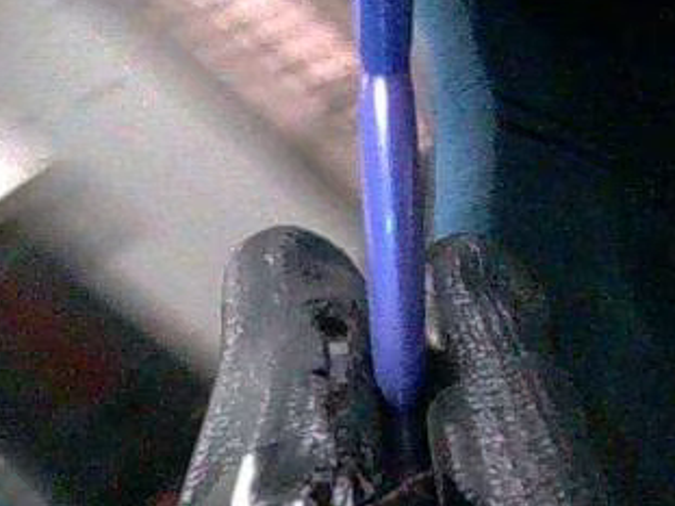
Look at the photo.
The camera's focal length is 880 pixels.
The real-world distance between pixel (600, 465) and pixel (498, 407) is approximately 0.3 inches.
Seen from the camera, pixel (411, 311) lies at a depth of 2.9 inches.
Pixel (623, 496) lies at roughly 2.4 inches from the camera.
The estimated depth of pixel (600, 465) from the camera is 2.5 inches.
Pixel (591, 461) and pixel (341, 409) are 0.7 inches apart.
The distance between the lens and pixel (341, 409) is 2.6 inches.
